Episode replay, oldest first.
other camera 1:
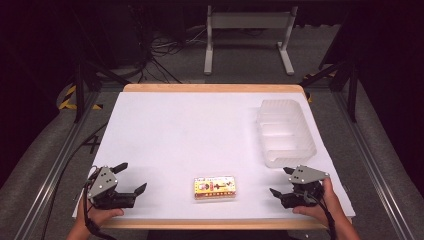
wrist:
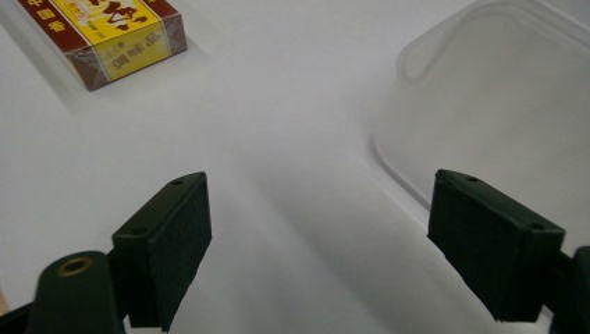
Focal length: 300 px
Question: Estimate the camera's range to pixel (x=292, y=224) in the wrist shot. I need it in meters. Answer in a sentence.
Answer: I'd say 0.136 m.

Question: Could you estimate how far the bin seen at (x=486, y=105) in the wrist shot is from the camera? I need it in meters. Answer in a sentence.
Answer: It's 0.092 m away.

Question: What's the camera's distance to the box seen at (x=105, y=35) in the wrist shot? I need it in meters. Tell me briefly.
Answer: Somewhere near 0.148 m.

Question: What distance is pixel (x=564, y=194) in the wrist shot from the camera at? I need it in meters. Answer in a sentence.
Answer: Its depth is about 0.090 m.

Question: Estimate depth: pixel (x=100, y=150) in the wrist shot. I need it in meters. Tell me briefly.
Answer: 0.140 m.

